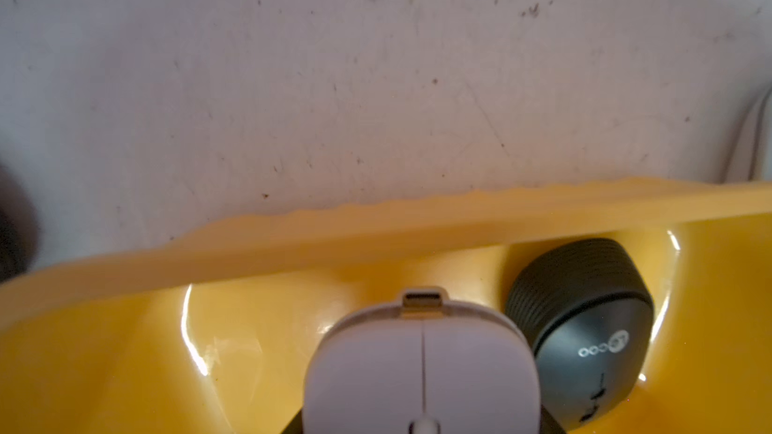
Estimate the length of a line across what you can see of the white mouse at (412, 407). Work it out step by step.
Actual size ~ 5.4 cm
Endpoints: (303, 407), (539, 407)
Apparent size = 539 - 303 = 236 px
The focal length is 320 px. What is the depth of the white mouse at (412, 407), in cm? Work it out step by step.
Depth = focal length * actual size / apparent size = 320 * 5.4 / 236 = 7.3 cm
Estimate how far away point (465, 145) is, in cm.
11.7
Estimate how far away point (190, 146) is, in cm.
10.2
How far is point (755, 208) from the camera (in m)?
0.067
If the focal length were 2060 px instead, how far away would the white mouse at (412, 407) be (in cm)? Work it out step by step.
Depth = focal length * actual size / apparent size = 2060 * 5.4 / 236 = 47.1 cm
